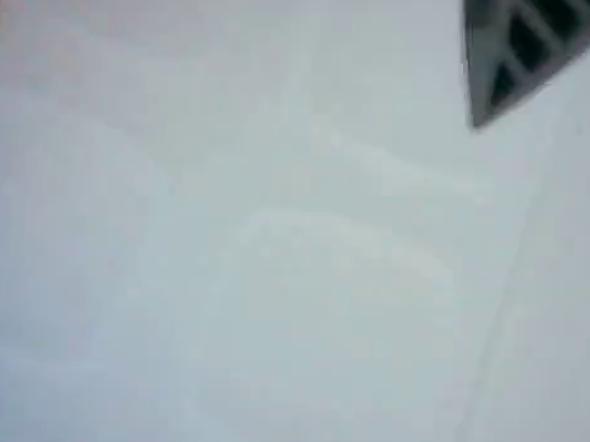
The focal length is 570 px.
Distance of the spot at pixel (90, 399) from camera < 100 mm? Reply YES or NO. NO
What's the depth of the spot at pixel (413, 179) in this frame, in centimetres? 26.1 cm
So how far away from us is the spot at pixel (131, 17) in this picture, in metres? 0.254 m
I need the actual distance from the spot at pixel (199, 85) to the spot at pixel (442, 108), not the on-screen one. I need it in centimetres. 10.9 cm
